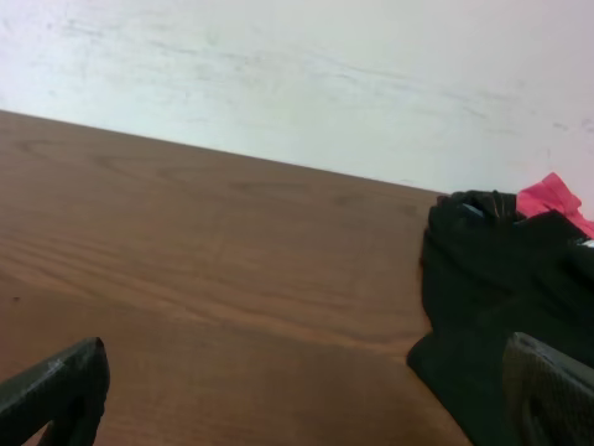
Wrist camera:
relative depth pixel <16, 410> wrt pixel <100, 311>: -25.2 cm
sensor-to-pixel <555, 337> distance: 33.4 cm
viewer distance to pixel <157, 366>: 28.4 cm
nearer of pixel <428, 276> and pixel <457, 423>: Pixel <457, 423>
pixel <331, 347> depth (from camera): 32.2 cm
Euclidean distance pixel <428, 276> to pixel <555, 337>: 12.1 cm
